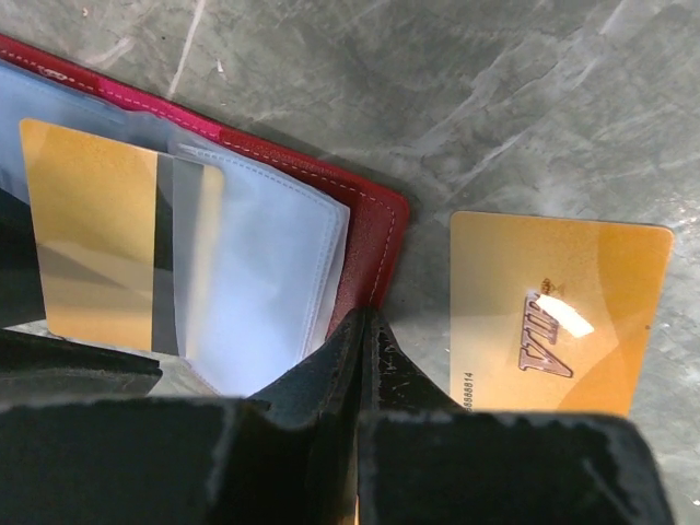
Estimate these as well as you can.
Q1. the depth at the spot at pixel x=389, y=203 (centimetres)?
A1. Roughly 13.0 cm

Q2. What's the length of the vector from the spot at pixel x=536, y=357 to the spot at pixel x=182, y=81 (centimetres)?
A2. Roughly 13.1 cm

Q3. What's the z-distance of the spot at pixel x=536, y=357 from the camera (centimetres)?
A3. Roughly 13.6 cm

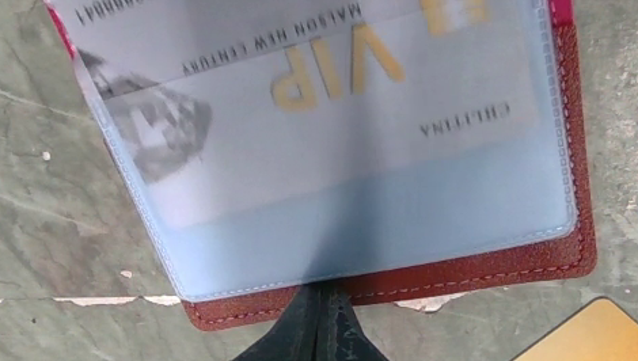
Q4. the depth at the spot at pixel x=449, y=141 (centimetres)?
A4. Roughly 11.9 cm

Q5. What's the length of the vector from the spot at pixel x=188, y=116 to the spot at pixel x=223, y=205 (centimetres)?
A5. Roughly 2.1 cm

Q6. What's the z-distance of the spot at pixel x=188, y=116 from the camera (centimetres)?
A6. Roughly 12.6 cm

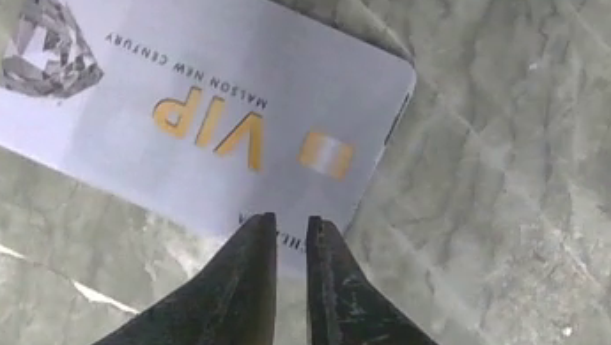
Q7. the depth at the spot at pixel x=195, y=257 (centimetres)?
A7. Roughly 18.5 cm

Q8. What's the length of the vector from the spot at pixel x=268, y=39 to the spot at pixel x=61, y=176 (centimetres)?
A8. Roughly 6.0 cm

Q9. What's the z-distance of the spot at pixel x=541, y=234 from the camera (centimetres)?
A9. Roughly 17.8 cm

